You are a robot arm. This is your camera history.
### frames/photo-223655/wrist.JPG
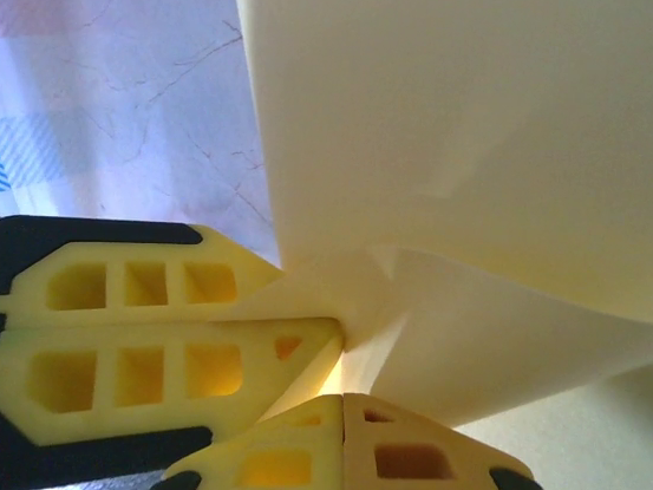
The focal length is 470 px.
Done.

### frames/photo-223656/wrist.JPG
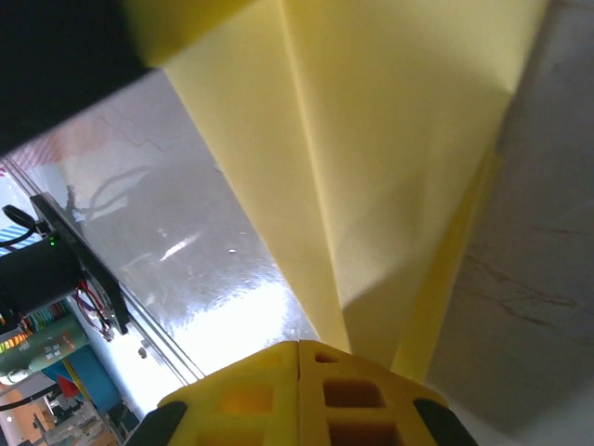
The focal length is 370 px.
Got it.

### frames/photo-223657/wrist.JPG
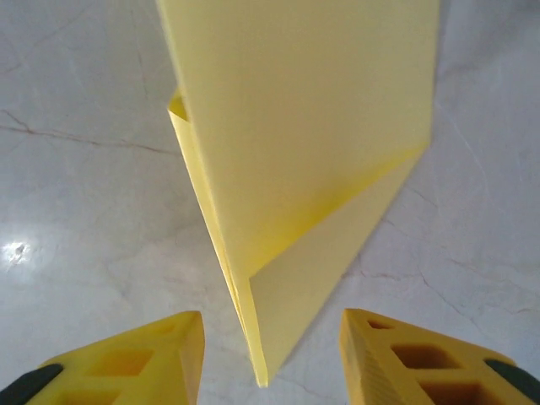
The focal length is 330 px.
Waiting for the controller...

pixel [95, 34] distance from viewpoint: 3 inches
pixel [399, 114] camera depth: 5 inches
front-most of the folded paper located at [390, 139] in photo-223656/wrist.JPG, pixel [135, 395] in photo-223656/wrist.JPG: the folded paper located at [390, 139] in photo-223656/wrist.JPG
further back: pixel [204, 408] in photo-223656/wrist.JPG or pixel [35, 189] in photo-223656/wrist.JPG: pixel [35, 189] in photo-223656/wrist.JPG
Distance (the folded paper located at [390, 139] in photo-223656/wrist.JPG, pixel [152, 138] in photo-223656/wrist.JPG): 4 inches
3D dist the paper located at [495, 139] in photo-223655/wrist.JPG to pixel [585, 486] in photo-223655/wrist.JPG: 2 inches
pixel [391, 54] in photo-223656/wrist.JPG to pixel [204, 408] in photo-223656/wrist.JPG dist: 3 inches
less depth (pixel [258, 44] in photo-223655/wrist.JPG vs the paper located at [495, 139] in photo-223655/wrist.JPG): the paper located at [495, 139] in photo-223655/wrist.JPG
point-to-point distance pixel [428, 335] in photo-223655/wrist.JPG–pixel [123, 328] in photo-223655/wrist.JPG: 2 inches
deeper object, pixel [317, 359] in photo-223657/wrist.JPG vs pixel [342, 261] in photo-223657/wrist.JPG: pixel [317, 359] in photo-223657/wrist.JPG
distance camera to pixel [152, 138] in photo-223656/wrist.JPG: 5 inches
